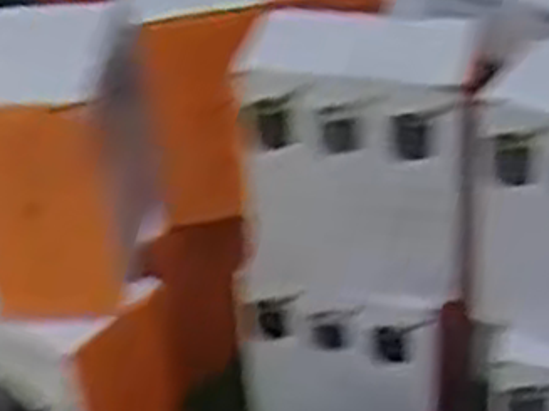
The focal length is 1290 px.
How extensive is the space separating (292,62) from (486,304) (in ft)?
0.448

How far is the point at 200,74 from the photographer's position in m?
0.610

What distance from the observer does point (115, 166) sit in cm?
58.0

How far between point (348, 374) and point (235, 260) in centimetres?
7.8

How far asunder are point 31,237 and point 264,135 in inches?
4.36

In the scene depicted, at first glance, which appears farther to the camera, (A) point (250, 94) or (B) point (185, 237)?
(B) point (185, 237)

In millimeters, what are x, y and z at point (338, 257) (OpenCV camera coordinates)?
(29, 24, 591)

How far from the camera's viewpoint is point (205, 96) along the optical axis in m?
0.615

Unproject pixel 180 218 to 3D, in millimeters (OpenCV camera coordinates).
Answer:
(-46, 7, 636)

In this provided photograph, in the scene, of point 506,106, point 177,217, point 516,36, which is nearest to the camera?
point 506,106

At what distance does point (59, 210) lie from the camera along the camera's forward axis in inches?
22.24

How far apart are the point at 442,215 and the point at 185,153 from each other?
13.5cm

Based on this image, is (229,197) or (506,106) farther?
(229,197)

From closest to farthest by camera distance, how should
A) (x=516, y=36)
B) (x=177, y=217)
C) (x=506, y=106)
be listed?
(x=506, y=106)
(x=516, y=36)
(x=177, y=217)

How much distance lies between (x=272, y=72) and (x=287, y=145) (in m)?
0.037

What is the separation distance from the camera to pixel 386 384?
0.618m

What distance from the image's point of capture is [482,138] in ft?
1.741

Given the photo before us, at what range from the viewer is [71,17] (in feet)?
1.998

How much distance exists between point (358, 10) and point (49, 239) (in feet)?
0.568

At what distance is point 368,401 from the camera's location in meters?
0.628

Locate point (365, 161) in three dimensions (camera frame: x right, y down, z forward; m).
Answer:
(0.039, -0.019, 0.561)

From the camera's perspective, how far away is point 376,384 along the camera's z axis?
0.620m
